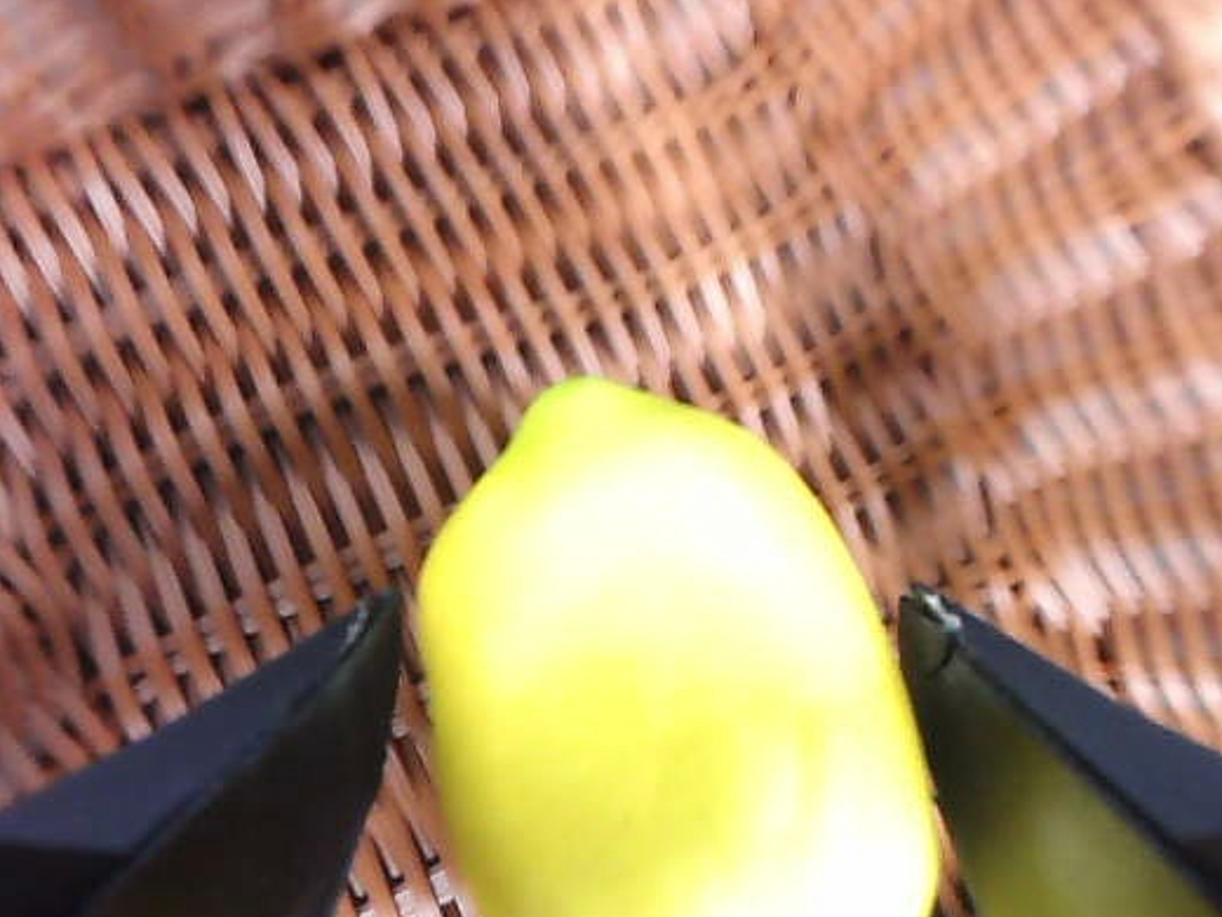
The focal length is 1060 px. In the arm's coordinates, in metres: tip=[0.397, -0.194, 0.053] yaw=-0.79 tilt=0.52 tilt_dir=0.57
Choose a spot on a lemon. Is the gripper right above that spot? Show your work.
Lemon: at (673, 701)
Where the gripper would land: (653, 623)
Offset right in the image ≈ -0.001 m
Offset up in the image ≈ -0.006 m
Image right, in the arm's axes = (cos(yaw), sin(yaw)) = (cos(-0.79), sin(-0.79)) = (0.704, -0.710)
Image up, in the arm's axes = (-sin(yaw), cos(yaw)) = (0.710, 0.704)
Move = offset right × image right + offset up × image up = -0.001 × (0.704, -0.710) + (-0.006) × (0.710, 0.704) = (-0.005, -0.004) m
Goal = tip + move = (0.397, -0.194) + (-0.005, -0.004) = (0.392, -0.198) m
Distance to move = √((-0.005)² + (-0.004)²) = 0.006 m
Lined up (within 0.02 m)? 0.006 < 0.02, so yes
